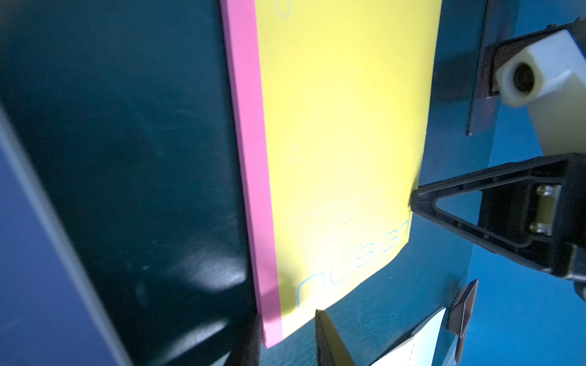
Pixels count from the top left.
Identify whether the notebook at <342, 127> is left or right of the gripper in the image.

right

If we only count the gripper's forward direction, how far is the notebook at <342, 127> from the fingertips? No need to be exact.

0.04 m

